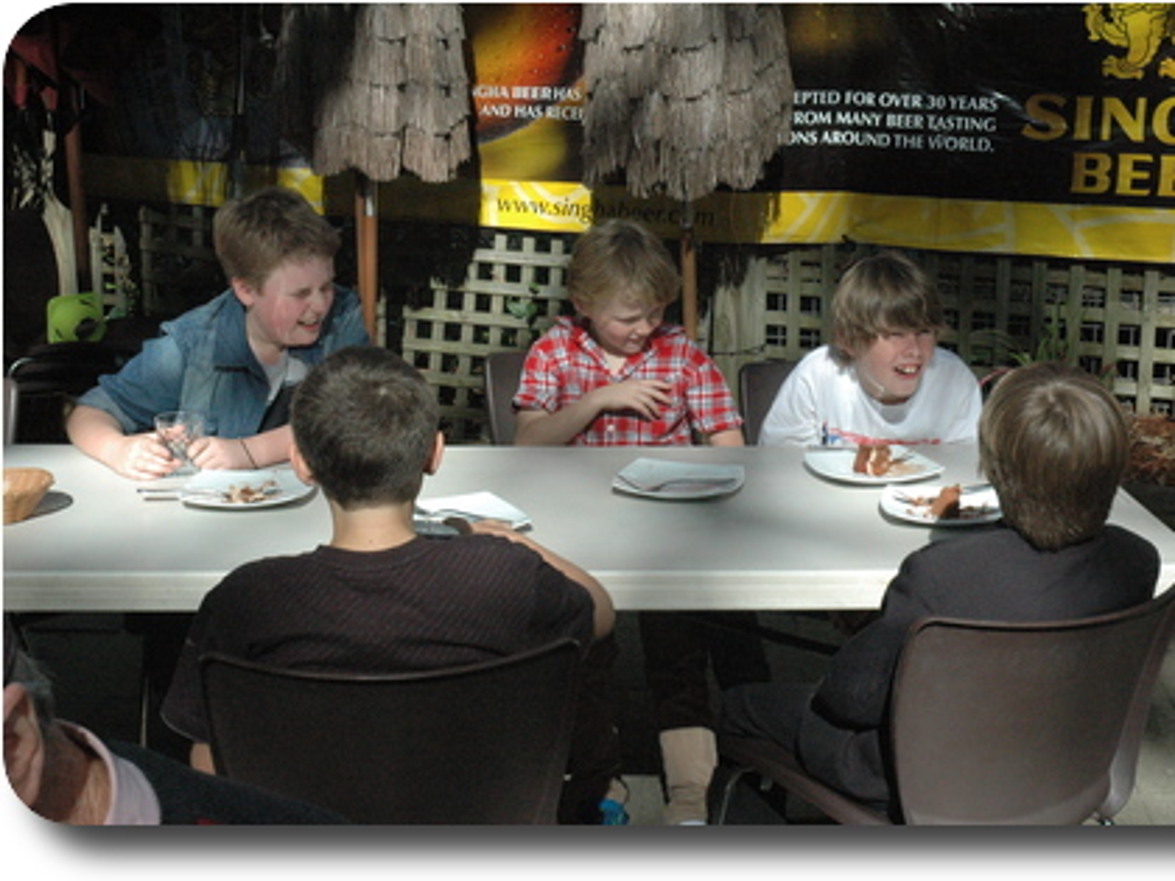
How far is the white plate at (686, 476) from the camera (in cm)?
324.8
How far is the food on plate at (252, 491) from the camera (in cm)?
309.2
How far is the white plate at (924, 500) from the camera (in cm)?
307.2
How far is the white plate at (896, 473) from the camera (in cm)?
333.8
